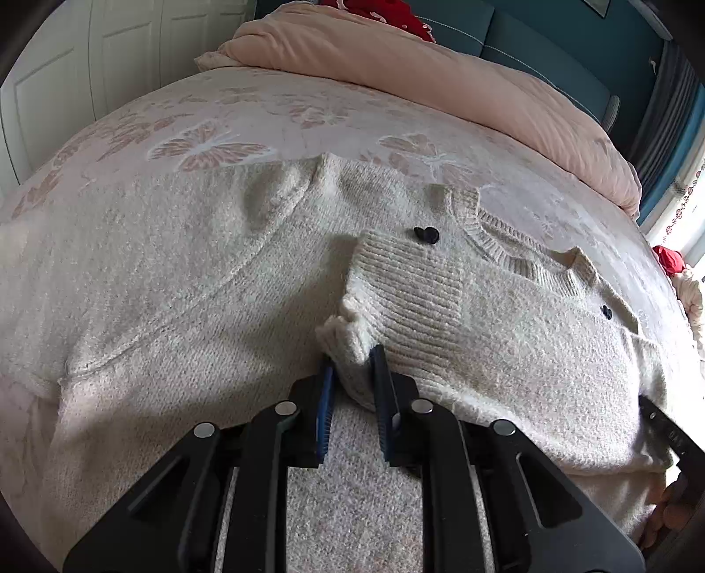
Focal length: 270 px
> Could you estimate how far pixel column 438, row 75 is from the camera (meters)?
Around 0.467 metres.
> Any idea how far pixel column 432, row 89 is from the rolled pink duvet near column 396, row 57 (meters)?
Around 0.115 metres.
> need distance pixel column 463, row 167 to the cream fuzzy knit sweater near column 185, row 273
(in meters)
Around 0.329 metres.
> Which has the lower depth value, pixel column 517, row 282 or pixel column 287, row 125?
Pixel column 517, row 282.
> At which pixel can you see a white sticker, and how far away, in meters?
Not visible.
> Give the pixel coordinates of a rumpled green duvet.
No rumpled green duvet in this image.
